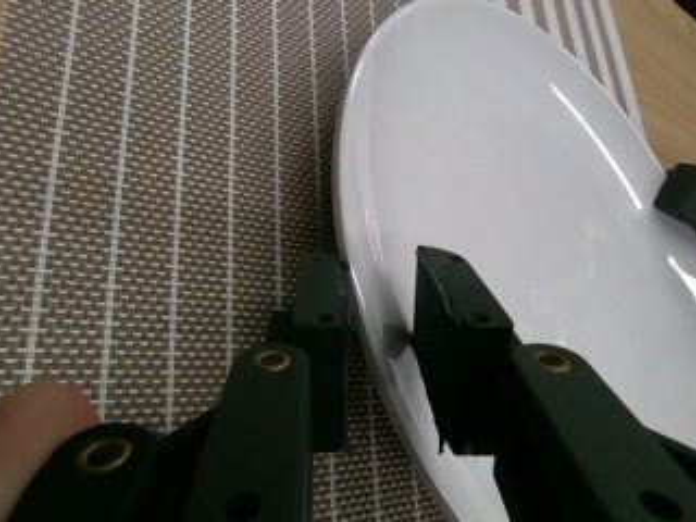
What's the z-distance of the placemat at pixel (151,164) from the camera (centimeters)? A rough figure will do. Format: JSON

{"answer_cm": 11}

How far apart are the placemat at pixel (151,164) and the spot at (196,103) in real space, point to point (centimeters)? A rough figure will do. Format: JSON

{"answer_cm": 2}

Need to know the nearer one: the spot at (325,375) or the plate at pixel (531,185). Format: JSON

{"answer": "spot at (325,375)"}

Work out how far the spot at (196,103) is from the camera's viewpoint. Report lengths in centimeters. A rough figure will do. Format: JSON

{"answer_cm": 12}

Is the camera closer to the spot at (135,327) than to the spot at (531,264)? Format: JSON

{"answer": true}

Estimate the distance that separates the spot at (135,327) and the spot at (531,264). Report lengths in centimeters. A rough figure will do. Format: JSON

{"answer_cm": 14}

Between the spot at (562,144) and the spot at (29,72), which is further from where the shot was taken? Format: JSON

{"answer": "spot at (562,144)"}

